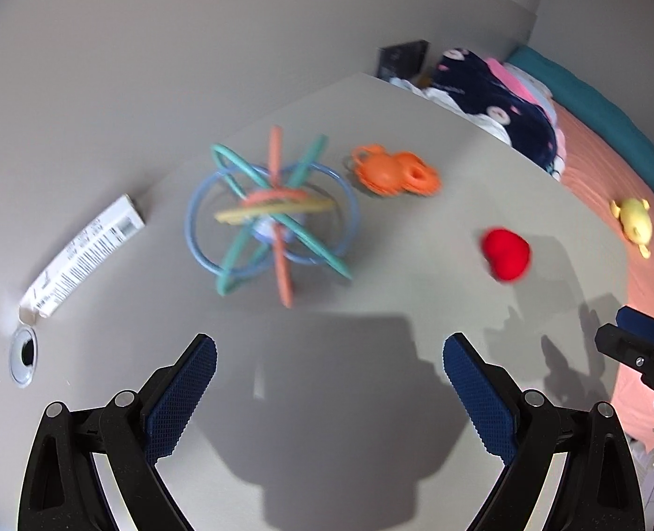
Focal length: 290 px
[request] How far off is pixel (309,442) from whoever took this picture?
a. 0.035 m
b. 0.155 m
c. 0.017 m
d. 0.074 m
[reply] b.
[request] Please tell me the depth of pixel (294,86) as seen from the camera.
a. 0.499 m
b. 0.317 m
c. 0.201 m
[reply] b.
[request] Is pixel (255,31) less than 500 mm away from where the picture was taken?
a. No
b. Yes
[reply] b.
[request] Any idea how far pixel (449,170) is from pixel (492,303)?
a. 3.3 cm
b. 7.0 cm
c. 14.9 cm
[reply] c.
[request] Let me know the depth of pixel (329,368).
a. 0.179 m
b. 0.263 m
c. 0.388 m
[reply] a.
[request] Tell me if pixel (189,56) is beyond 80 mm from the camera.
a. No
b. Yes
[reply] b.
